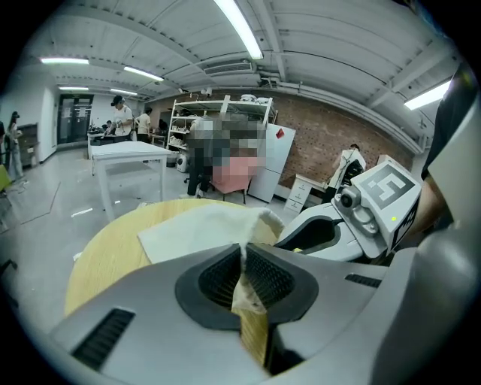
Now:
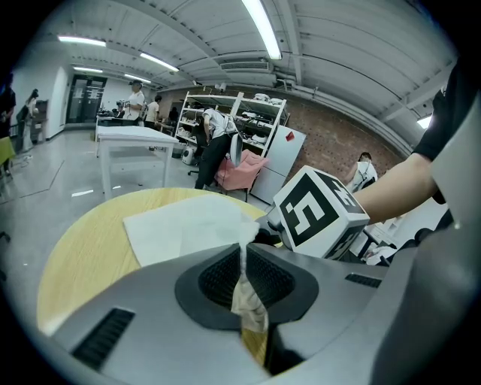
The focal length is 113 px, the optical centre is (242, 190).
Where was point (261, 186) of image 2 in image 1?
[258, 186]
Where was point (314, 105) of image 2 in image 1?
[301, 100]
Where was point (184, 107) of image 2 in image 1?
[173, 116]
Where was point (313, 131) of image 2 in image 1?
[302, 125]
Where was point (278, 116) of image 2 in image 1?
[266, 115]
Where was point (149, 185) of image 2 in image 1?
[147, 197]
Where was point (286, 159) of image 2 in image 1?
[279, 156]
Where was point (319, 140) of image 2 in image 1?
[310, 133]
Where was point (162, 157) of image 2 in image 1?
[157, 169]
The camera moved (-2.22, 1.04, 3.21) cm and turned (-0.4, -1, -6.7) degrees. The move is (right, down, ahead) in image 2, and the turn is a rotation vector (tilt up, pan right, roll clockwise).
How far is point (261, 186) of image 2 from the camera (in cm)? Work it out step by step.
Match in image 1: (258, 186)
Lens distortion: small
Without the rotation = (258, 186) rotated by (0.4, 1, 6.7) degrees = (260, 187)
Disparity in x = 260 - 261 = -1 px, too small to triangulate
Depth by eye ≈ 241.2 cm
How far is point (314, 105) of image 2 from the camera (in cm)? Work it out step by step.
Match in image 1: (301, 100)
Lens distortion: too large to triangulate
Depth by eye ≈ 207.6 cm
